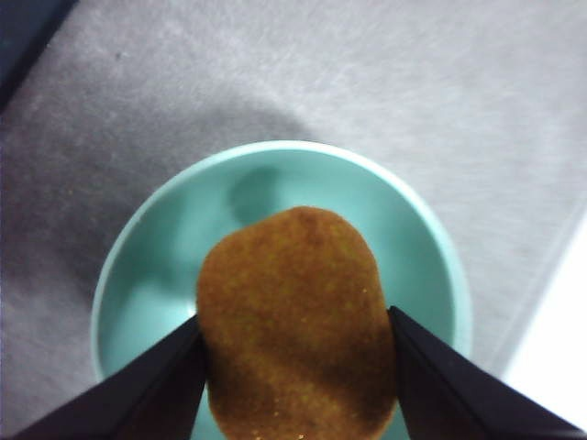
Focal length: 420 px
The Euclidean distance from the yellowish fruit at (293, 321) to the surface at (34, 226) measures 13.1 centimeters.
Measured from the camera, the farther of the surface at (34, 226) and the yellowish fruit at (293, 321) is the surface at (34, 226).
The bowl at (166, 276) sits 15.9 centimeters from the camera.
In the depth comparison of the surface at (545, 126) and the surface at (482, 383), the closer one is the surface at (482, 383).
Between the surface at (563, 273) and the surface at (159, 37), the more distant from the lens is the surface at (563, 273).
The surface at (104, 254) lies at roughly 17.6 centimeters from the camera.
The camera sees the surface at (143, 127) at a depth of 17.8 centimeters.
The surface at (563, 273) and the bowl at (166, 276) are 19.9 centimeters apart.
